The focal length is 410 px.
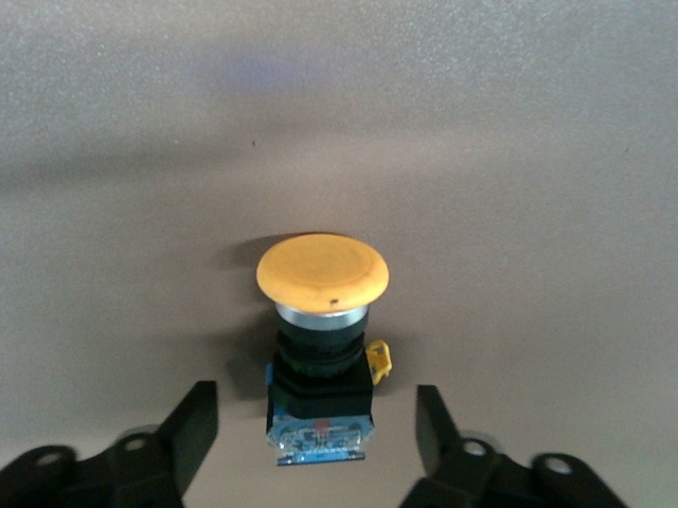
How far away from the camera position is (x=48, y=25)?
103 millimetres

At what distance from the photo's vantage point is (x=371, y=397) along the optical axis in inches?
5.27

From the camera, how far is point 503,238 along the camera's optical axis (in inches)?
5.72

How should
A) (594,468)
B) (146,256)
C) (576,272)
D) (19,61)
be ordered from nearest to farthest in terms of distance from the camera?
1. (19,61)
2. (146,256)
3. (576,272)
4. (594,468)

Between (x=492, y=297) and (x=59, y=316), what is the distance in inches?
6.10

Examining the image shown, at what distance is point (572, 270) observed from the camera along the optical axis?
15.5 centimetres

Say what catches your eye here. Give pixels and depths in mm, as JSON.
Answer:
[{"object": "button", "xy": [321, 354], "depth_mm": 127}]

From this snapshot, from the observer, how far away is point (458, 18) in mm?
113

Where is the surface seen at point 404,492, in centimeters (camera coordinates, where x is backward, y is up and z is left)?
(-20.4, -11.7, -3.1)

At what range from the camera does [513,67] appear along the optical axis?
0.120 meters

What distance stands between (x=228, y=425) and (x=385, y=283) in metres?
0.101

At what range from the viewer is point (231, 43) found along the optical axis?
0.359 feet

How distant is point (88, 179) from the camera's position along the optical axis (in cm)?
12.1

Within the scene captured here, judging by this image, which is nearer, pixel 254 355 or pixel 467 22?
pixel 467 22

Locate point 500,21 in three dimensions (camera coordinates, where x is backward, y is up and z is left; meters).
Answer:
(-0.114, 0.067, -0.044)

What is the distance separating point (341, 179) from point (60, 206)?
0.281ft

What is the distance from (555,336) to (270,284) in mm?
123
